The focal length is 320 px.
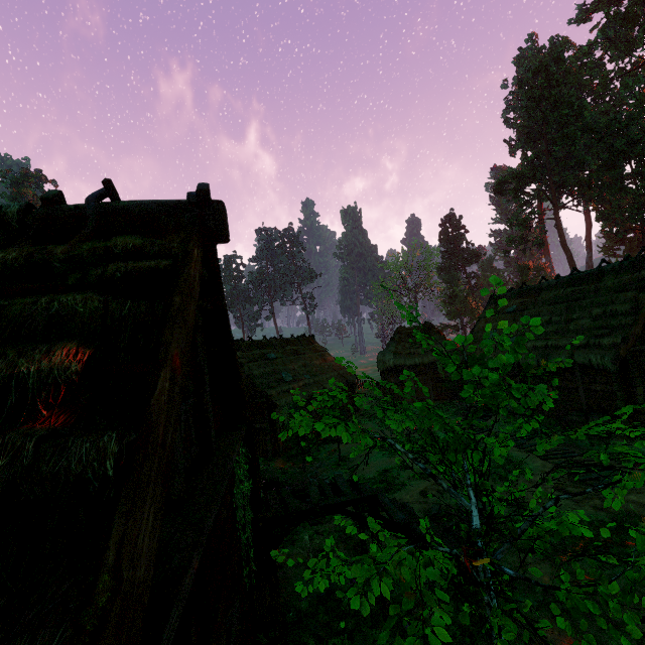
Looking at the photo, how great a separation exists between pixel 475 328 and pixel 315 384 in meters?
13.3

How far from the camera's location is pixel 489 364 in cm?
251

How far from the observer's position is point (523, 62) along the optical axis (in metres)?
62.5

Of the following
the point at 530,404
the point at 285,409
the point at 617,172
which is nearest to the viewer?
the point at 530,404

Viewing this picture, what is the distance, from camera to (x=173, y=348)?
2689 millimetres

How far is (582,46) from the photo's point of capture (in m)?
45.1

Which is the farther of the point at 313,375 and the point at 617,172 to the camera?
the point at 617,172

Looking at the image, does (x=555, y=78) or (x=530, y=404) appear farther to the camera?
(x=555, y=78)

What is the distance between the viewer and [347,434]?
391 cm

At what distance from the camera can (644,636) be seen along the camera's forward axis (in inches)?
210

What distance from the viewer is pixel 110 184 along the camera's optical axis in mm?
4832

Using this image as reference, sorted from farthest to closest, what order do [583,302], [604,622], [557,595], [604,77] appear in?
[604,77] > [583,302] > [557,595] > [604,622]

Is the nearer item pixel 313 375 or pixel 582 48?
pixel 313 375

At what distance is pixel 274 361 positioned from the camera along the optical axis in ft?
81.0

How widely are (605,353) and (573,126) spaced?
42.6 m

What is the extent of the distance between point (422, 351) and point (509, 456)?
1260cm

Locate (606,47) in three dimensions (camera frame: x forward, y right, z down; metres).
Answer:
(45.03, 39.61, -38.35)

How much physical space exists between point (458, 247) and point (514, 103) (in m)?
34.5

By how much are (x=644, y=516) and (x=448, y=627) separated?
655 centimetres

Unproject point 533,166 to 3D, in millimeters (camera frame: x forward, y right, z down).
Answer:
(45500, 29788, -21968)

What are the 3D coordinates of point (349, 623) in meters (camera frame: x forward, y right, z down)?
(6.11, 0.51, 5.70)

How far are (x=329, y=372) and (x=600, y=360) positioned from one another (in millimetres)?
18573

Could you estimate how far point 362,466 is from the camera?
16.1 meters
